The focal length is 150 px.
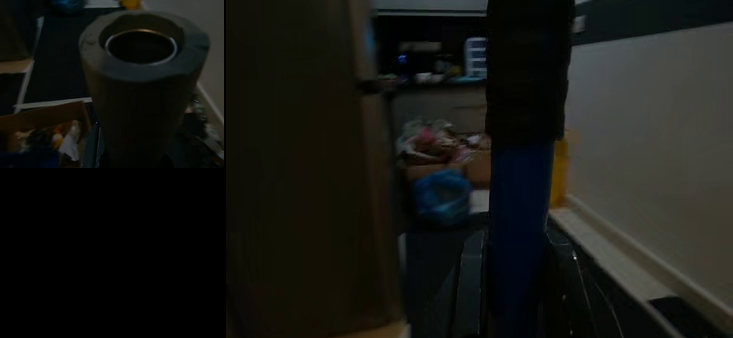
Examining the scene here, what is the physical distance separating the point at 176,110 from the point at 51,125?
2.783ft

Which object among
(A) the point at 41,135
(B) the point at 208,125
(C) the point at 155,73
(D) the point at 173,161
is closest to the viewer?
(C) the point at 155,73

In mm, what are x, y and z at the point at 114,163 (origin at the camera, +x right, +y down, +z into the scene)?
(1, 33, 65)

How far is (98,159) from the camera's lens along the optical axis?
0.065m

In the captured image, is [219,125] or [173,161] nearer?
[173,161]

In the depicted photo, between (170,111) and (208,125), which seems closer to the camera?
(170,111)

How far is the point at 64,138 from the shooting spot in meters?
0.759

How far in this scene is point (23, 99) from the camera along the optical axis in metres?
0.915

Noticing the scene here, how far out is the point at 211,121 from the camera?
87.5 cm

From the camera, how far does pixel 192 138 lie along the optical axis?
814mm

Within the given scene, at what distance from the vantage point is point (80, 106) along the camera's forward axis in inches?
29.71

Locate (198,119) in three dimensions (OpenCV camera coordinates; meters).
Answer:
(0.507, 0.209, 0.900)

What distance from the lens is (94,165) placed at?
0.064 meters

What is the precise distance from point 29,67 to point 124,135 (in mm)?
1196

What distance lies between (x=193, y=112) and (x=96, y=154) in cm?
100.3

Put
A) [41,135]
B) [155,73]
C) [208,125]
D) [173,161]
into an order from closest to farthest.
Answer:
[155,73], [173,161], [41,135], [208,125]

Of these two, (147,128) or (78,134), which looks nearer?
(147,128)

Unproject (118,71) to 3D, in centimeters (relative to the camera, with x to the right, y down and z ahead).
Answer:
(0.1, -0.3, 3.8)

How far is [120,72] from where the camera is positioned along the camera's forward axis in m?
0.038

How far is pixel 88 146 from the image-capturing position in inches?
2.66

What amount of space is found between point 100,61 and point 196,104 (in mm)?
1036

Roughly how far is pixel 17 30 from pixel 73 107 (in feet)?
2.085

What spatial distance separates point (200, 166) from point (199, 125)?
0.223 meters
